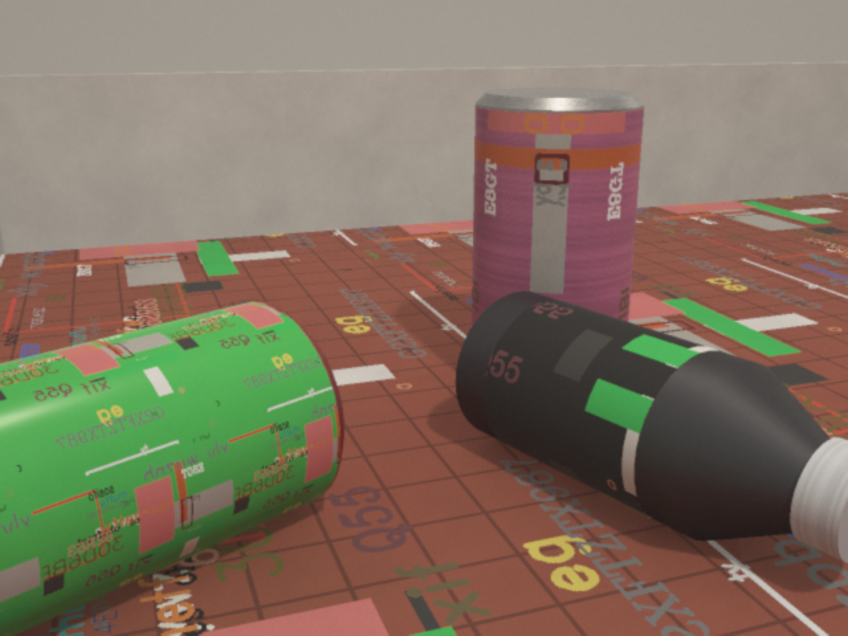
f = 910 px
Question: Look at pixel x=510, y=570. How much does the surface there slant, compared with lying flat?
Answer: 0°

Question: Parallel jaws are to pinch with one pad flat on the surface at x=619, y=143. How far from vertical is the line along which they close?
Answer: 90°

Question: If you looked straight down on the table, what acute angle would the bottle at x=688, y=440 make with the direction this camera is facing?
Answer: 38°

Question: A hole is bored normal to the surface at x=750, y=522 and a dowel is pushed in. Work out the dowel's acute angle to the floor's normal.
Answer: 62°

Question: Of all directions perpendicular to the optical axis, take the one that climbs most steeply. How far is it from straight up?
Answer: 18°

